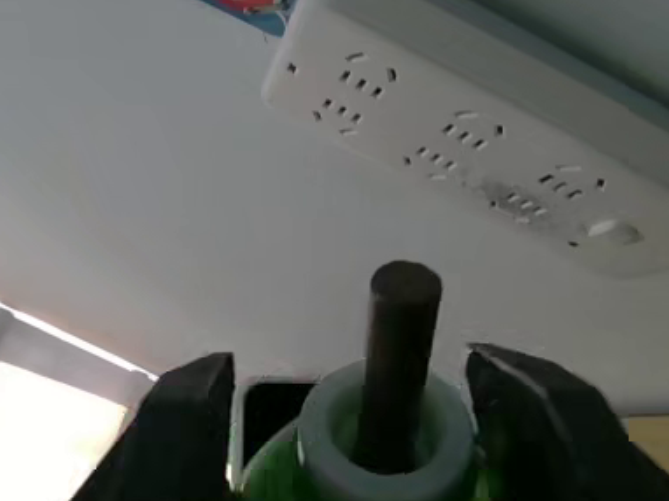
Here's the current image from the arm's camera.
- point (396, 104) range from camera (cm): 25
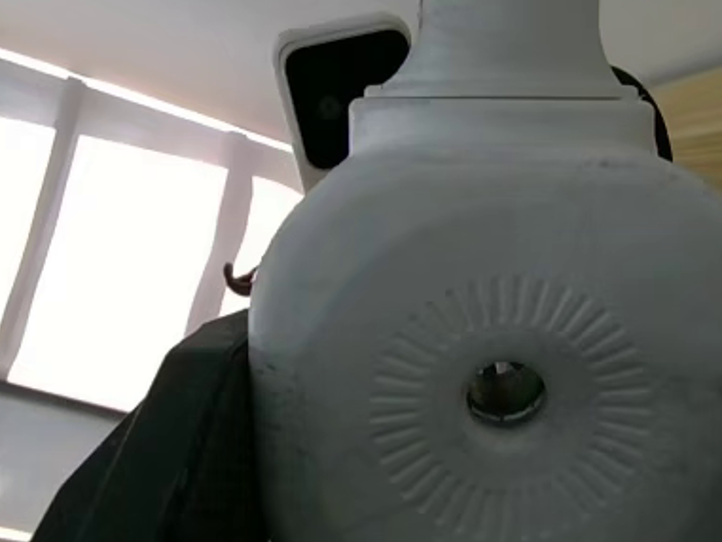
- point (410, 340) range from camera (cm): 8
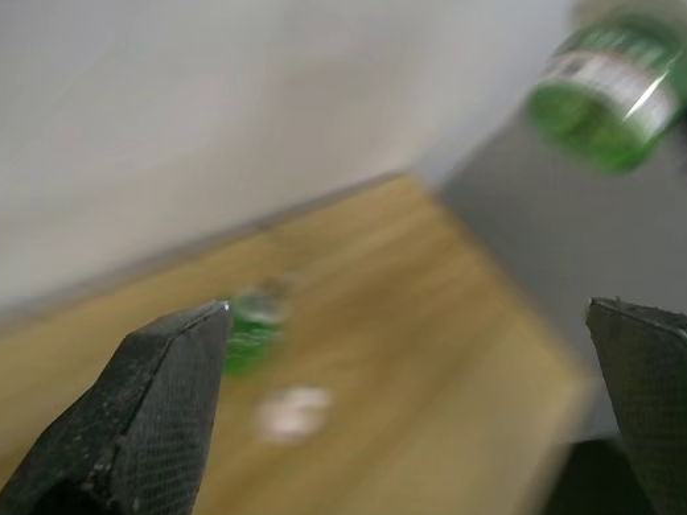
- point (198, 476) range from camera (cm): 8
